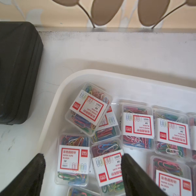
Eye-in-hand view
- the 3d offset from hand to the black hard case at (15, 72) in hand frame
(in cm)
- 11.2 cm left; 4.2 cm up; 11.7 cm forward
